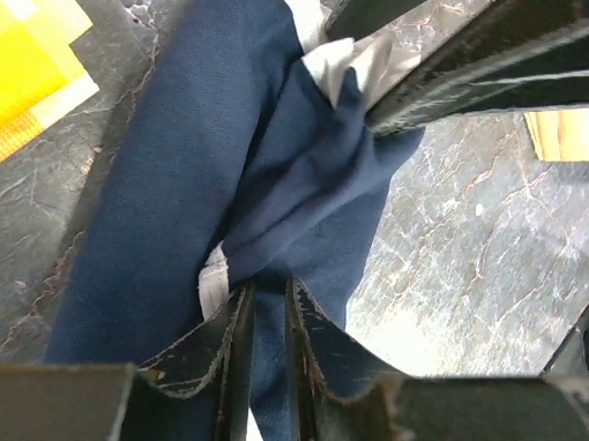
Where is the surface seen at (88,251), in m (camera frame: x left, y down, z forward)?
(0.053, 0.008, 0.113)

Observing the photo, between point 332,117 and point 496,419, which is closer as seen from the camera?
point 496,419

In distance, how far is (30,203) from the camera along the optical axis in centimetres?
10.9

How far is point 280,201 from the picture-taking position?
0.450 ft

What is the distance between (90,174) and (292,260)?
67 millimetres

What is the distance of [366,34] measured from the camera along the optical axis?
0.157 m

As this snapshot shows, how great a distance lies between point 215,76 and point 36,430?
0.364ft

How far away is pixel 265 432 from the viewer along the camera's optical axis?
149 millimetres

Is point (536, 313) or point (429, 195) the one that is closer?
point (429, 195)

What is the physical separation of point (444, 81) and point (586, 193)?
0.289m

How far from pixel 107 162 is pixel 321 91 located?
2.74 inches

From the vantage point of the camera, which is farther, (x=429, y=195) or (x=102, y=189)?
(x=429, y=195)

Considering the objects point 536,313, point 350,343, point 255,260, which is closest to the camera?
point 350,343

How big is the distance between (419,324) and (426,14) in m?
0.142

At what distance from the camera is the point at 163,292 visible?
12.4 cm

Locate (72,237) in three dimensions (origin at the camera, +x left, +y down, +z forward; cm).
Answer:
(5.8, 0.4, 11.6)

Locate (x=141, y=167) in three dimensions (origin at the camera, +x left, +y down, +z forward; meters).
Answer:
(0.040, -0.014, 0.118)

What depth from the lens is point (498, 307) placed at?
272 millimetres

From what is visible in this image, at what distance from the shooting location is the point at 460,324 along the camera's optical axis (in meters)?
0.246

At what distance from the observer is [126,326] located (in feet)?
0.389

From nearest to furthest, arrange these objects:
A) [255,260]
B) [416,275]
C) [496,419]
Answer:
[496,419] < [255,260] < [416,275]

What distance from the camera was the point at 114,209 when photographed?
0.378 feet
